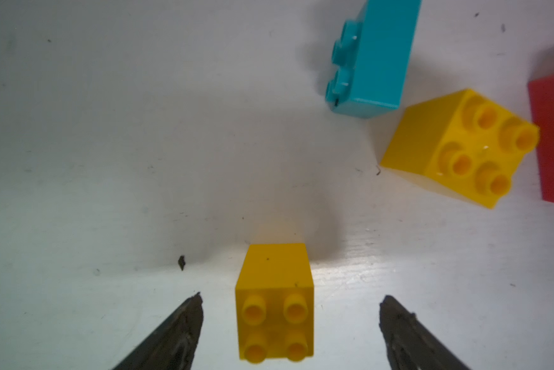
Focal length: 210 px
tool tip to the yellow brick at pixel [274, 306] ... 14 millimeters
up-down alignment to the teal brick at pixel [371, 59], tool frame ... 92 millimeters up
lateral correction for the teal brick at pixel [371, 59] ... right
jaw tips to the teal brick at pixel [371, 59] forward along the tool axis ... 28 millimeters
